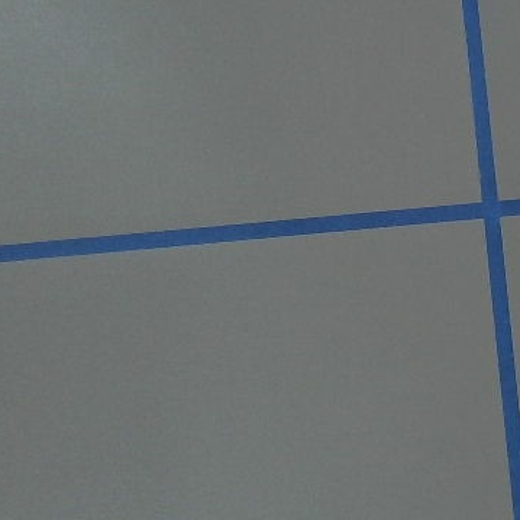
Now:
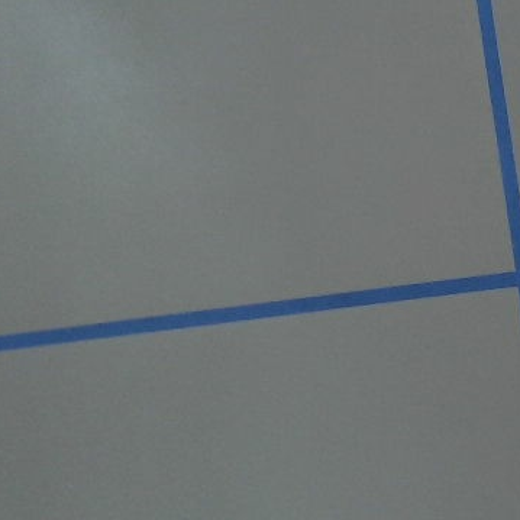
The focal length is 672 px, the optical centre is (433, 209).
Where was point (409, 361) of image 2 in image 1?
[366, 292]
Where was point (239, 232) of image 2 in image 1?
[186, 148]
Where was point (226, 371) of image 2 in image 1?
[167, 297]
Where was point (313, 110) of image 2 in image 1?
[272, 21]
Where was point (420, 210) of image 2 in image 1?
[384, 134]
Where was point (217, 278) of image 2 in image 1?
[160, 197]
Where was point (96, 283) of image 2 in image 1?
[22, 197]
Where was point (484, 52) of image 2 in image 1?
out of view
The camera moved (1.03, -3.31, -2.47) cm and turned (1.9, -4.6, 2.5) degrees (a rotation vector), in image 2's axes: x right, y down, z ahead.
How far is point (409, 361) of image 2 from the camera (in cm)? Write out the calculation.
In image 1: (366, 292)
Lens distortion: small
Corrected for the turn = (366, 292) rotated by (-1.9, 4.6, -2.5) degrees = (424, 316)
Disparity in y = 316 - 361 = -45 px
Pixels from centre = 316 - 209 = 107 px
Depth = (focal length * move down - pixels from centre * move ahead) / disparity = (672 * (-3.31) - 107 * (-2.47)) / (-45) = (-2224.32 - (-264.29)) / (-45) = -1960.03 / (-45) = 43.6 cm
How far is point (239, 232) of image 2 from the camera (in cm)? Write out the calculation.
In image 1: (186, 148)
Lens distortion: small
Corrected for the turn = (186, 148) rotated by (-1.9, 4.6, -2.5) degrees = (244, 181)
Disparity in y = 181 - 232 = -51 px
Pixels from centre = 181 - 209 = -28 px
Depth = (focal length * move down - pixels from centre * move ahead) / disparity = (672 * (-3.31) - (-28) * (-2.47)) / (-51) = (-2224.32 - 69.16) / (-51) = -2293.48 / (-51) = 45.0 cm
